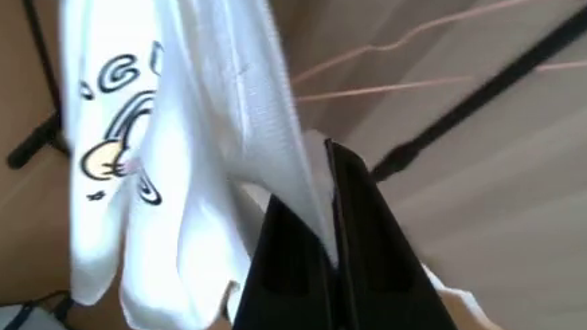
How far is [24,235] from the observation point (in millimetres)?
1175

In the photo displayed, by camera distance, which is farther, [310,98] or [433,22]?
[310,98]

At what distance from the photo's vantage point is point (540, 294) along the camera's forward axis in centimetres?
122.4

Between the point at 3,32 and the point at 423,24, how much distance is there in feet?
4.33

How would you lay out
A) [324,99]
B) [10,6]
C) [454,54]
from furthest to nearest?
[10,6]
[324,99]
[454,54]

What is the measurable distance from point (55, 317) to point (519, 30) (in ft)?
3.43

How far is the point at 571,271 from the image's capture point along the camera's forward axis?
1073 millimetres

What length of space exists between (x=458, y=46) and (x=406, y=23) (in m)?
0.10

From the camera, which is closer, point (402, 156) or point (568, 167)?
point (402, 156)

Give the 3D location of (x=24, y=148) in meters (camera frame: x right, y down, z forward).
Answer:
(-0.776, -0.048, 1.245)

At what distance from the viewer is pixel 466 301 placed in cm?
151.2

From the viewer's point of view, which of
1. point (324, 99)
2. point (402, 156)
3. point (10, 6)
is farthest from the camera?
point (10, 6)

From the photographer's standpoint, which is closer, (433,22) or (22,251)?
(433,22)

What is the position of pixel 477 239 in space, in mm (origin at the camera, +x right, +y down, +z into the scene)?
(498, 203, 1184)

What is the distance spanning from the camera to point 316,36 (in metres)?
0.92

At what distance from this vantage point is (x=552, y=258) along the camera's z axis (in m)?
1.07

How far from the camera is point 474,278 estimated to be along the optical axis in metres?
1.36

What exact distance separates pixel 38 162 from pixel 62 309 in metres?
0.51

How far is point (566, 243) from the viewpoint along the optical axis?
3.293ft

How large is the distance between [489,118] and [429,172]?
0.25 metres

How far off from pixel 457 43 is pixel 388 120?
276mm

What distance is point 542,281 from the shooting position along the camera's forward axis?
1.18 m

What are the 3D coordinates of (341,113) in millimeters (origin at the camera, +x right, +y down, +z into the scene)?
(118, -125, 1076)
